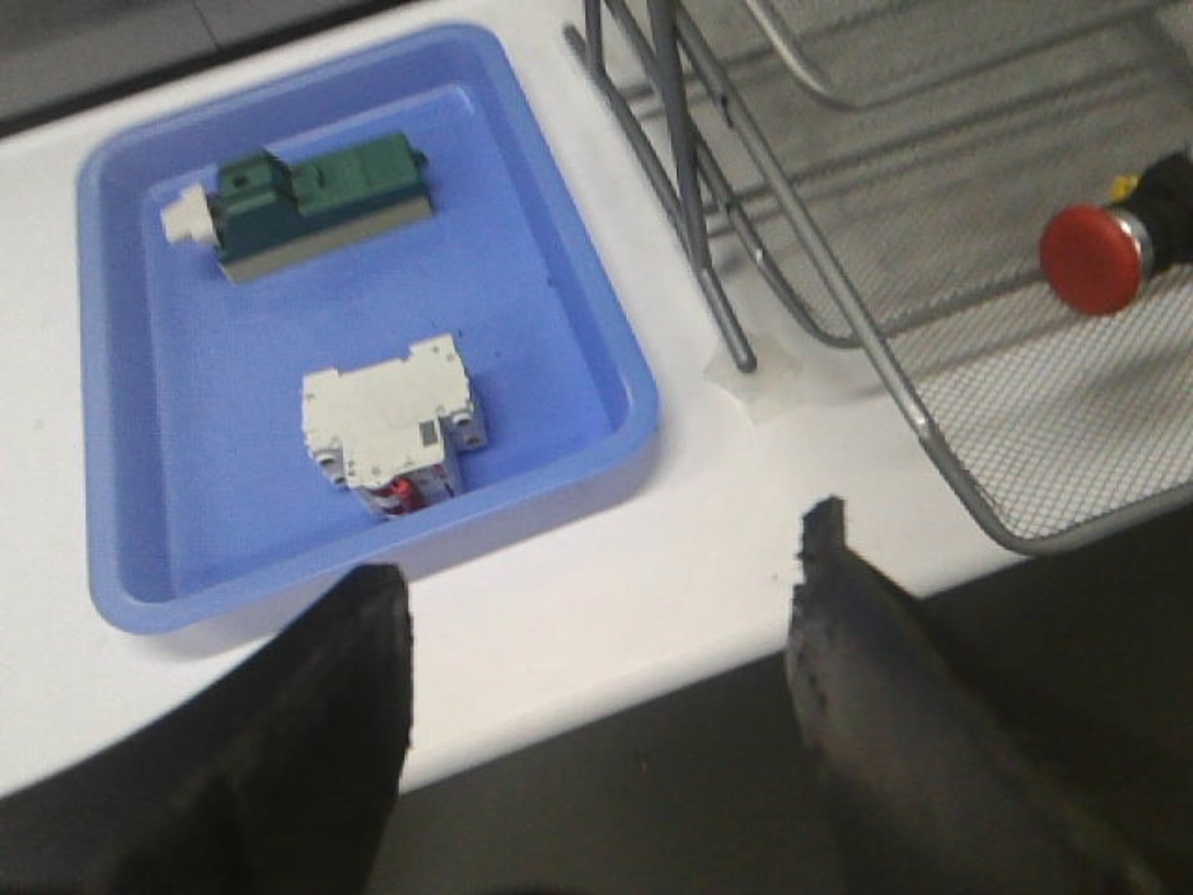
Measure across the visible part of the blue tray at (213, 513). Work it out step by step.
Actual span ≈ 25.9 cm
Edges: (85, 414), (592, 247)
Apparent span = √((592 - 85)² + (414 - 247)²) = 534 px
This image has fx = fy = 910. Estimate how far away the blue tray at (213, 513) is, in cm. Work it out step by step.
Distance = focal length · actual span / apparent span = 910 · 25.9 / 534 = 44.1 cm
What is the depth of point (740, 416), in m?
0.436
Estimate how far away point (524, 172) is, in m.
0.505
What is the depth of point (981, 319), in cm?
44.4
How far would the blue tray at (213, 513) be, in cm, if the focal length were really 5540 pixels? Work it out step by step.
Distance = focal length · actual span / apparent span = 5540 · 25.9 / 534 = 268.7 cm
